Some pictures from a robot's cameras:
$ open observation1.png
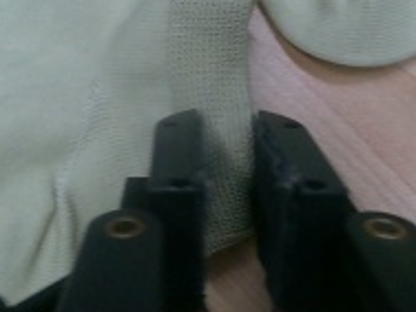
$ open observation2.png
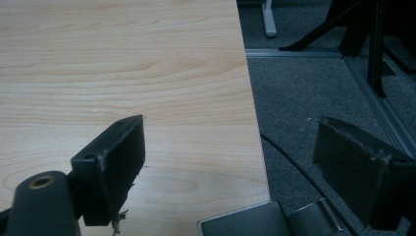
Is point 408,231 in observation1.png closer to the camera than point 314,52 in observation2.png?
Yes
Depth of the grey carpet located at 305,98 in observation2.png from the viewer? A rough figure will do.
37 inches
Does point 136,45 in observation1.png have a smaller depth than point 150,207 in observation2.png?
Yes
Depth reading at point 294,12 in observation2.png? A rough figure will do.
59 inches
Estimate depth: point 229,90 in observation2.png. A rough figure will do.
7 inches
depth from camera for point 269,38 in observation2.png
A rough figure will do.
50 inches
